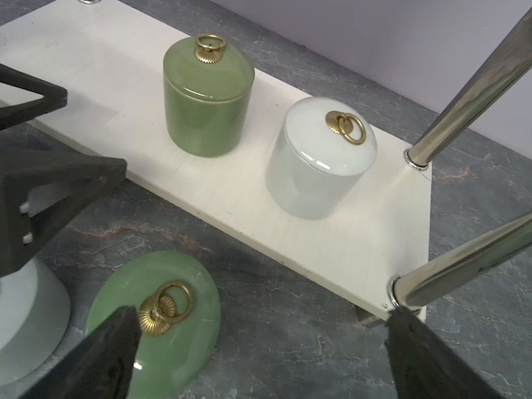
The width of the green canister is 2.7 inches.
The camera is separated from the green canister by 8.9 inches.
